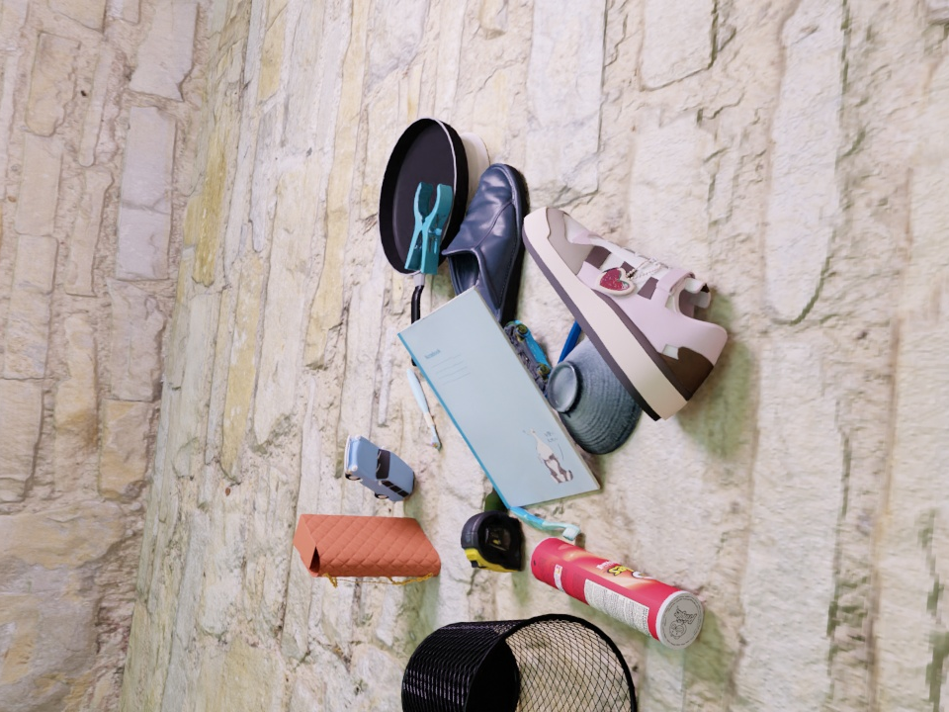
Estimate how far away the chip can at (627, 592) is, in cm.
89.8
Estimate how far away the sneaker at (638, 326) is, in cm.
90.6
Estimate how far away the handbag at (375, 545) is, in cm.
122.8
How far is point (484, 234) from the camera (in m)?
1.13
